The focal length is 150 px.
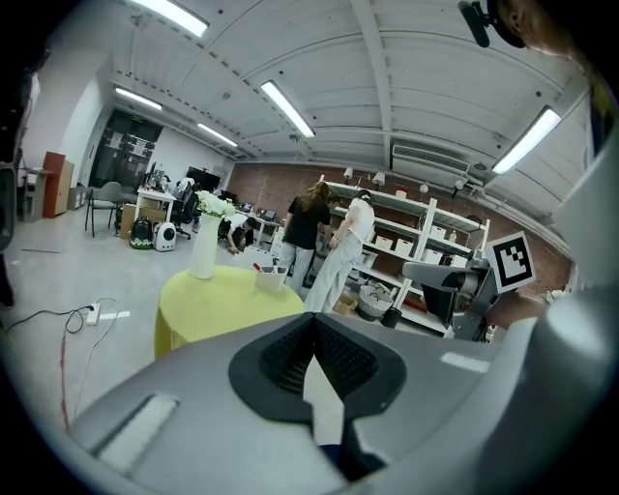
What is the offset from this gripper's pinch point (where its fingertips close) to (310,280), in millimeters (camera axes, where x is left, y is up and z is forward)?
(2, -578, 2347)

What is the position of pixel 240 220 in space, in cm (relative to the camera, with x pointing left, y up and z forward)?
(136.3, 45.4, 265.0)

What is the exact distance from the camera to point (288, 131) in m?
2.606

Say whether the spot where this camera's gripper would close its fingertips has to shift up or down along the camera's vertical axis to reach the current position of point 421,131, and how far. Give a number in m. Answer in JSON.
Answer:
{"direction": "up", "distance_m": 1.749}

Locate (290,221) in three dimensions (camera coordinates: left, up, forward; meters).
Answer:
(0.237, 0.266, 1.704)

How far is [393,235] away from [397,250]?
0.555m

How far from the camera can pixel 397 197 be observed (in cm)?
202.9

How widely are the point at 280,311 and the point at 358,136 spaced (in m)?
3.084

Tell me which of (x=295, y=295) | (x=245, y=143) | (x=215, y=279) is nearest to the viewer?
(x=215, y=279)

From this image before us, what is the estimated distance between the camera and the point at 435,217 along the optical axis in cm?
199.6

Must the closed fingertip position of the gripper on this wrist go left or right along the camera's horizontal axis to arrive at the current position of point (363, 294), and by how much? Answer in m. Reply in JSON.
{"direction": "right", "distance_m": 0.689}

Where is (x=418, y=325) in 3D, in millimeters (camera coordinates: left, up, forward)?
(-1805, -1365, 1930)

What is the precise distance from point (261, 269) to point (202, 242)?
279 millimetres

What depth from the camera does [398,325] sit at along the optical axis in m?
1.828

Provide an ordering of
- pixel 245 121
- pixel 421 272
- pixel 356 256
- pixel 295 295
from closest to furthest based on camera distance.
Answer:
pixel 421 272 → pixel 295 295 → pixel 356 256 → pixel 245 121

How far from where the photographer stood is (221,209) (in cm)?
43.3

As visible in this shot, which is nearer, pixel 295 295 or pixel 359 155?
pixel 295 295

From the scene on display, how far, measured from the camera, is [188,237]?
7.762ft

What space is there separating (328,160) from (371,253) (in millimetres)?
2495

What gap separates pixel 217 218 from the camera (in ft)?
1.499

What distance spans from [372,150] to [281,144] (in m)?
2.392

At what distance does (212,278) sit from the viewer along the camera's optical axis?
1.595 ft

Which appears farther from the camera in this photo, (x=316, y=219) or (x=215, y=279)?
(x=316, y=219)

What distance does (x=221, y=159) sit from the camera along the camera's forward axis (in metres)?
4.348

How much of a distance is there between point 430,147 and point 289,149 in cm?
338.3

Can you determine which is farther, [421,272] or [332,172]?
[332,172]

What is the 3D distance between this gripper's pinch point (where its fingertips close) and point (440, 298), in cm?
20.8
